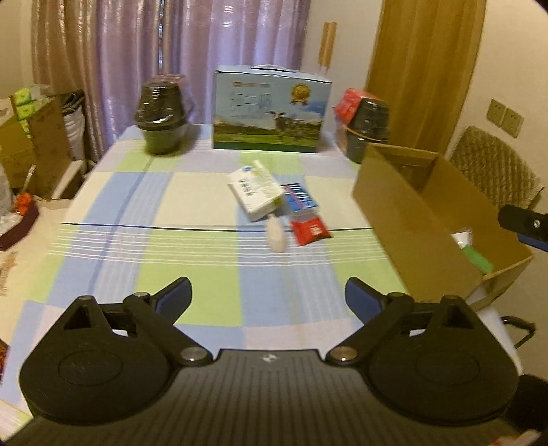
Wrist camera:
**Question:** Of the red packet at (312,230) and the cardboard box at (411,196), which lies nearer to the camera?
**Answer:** the cardboard box

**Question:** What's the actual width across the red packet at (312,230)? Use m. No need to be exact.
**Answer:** approximately 0.04m

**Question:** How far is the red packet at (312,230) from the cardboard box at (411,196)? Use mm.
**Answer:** approximately 168mm

